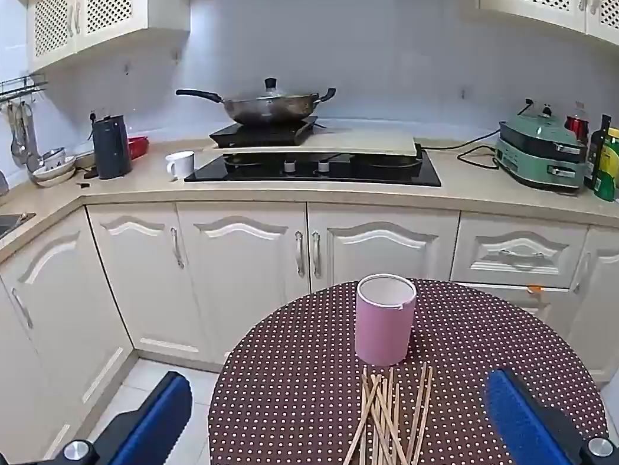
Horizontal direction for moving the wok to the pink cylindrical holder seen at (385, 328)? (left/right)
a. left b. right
b.
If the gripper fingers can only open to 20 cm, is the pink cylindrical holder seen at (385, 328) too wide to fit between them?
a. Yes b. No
b.
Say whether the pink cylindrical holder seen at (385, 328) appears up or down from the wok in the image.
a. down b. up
a.
